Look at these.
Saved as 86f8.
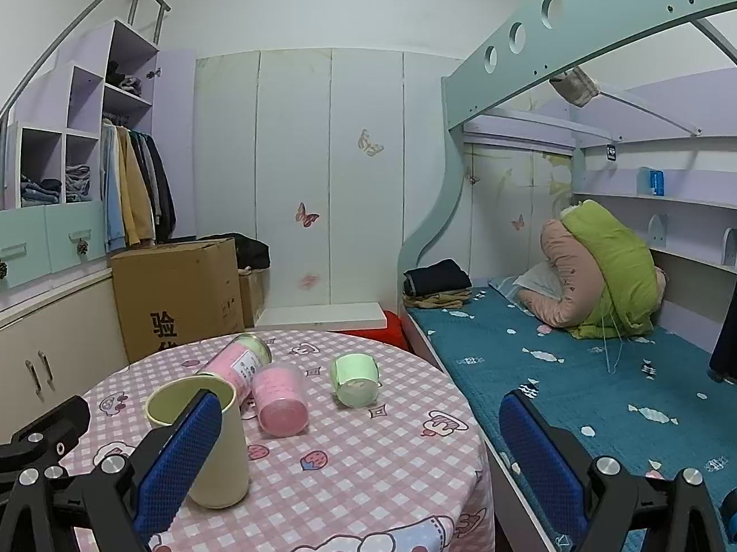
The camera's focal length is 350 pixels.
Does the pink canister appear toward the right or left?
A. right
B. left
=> B
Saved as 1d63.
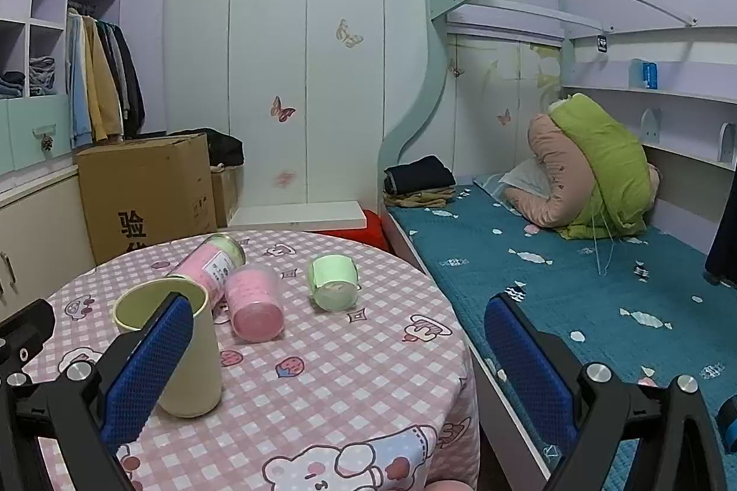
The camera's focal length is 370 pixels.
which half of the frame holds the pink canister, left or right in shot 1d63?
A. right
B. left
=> B
